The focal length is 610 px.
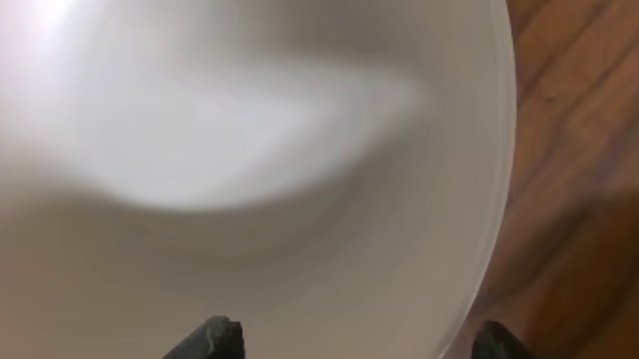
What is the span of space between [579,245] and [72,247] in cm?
14.5

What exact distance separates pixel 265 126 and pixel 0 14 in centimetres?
8.4

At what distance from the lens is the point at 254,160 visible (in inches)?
7.14

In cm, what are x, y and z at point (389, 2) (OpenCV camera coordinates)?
(1.9, -4.6, 15.6)

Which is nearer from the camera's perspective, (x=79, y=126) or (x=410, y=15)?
(x=410, y=15)

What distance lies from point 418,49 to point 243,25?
5.4 centimetres

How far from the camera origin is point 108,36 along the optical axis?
0.188 metres

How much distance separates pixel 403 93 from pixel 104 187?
0.324 feet

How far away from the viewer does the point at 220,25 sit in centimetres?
17.9

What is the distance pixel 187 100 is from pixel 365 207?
6.4cm

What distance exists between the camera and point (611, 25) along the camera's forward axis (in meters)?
0.149

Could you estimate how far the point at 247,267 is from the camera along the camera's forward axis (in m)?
0.184

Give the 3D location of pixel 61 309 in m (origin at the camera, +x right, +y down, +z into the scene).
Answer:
(-0.072, 0.036, 0.175)

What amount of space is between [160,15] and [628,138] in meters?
0.136

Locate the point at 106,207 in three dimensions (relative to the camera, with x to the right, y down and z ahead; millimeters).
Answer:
(-66, 9, 194)

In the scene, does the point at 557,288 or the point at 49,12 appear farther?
the point at 49,12

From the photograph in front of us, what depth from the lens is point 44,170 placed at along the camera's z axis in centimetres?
19.0

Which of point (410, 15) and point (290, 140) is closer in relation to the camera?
point (410, 15)

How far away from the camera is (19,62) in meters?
0.186

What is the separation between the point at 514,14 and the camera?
0.510 feet

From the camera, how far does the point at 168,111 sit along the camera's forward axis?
0.615 ft
